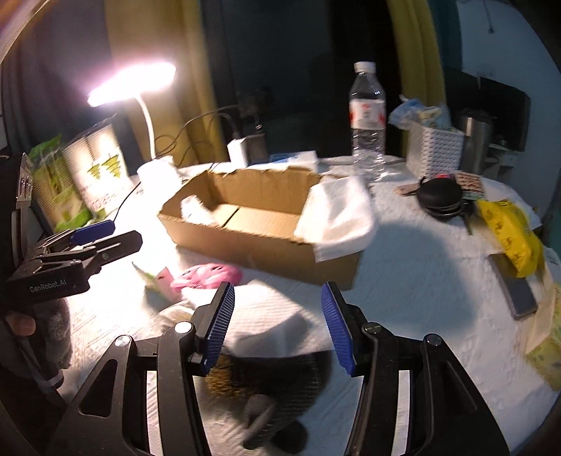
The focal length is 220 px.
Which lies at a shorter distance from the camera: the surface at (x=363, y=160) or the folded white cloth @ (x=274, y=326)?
The folded white cloth @ (x=274, y=326)
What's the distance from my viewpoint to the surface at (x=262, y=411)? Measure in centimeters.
About 10.3 centimeters
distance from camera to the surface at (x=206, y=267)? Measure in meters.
About 0.216 meters
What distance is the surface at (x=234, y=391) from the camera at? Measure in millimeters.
About 123 millimeters
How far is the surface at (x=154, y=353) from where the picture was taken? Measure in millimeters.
About 62 millimeters
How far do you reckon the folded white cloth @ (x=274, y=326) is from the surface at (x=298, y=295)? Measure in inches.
About 3.5 inches
